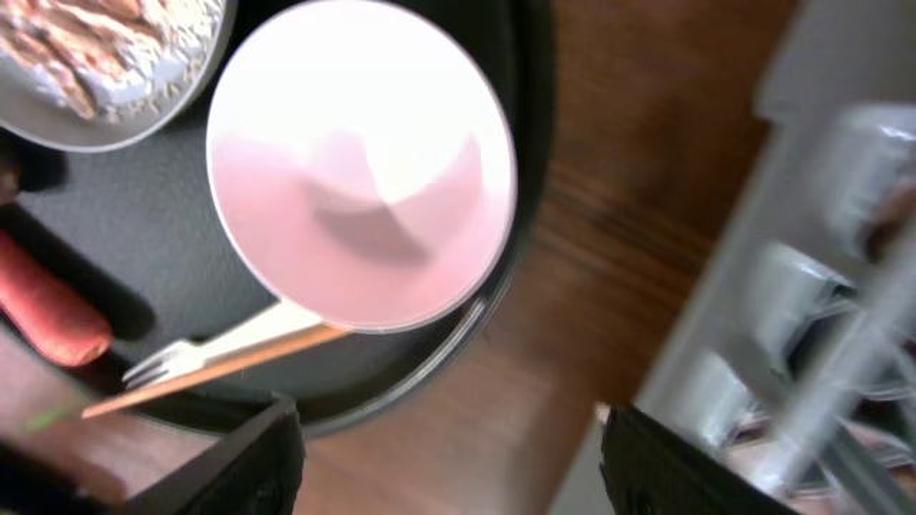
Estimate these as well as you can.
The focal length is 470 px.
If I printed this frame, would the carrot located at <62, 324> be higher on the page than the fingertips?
Yes.
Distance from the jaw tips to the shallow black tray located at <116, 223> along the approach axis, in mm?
Around 169mm.
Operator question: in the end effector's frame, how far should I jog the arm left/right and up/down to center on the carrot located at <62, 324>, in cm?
Left 22.0cm / down 7.0cm.
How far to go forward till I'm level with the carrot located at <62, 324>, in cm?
Around 14.5cm.
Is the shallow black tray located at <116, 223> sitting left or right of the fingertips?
Left.
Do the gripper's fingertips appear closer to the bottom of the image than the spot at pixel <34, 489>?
No.
